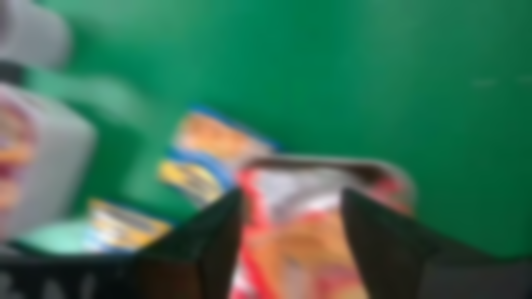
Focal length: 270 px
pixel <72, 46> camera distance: 16.7 in.
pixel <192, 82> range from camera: 13.8 in.
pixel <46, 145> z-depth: 13.1 in.
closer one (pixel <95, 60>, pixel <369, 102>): Pixel <369, 102>.
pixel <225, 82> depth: 13.2 in.
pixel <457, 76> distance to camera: 10.0 in.
